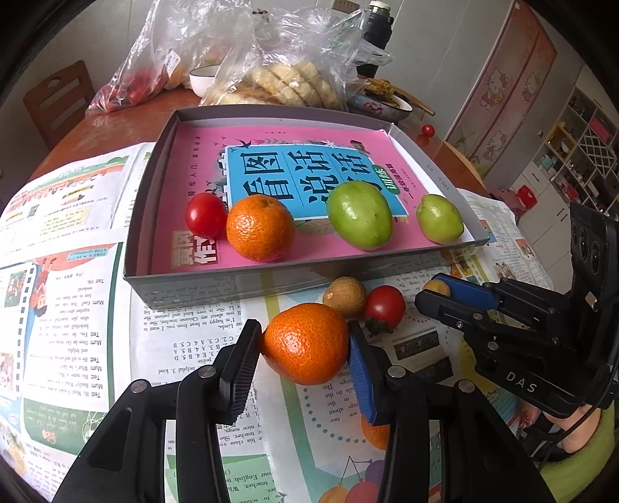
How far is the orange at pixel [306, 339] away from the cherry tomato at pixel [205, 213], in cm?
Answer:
10 cm
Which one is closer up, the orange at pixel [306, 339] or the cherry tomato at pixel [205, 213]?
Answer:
The orange
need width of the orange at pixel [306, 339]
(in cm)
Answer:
4 cm
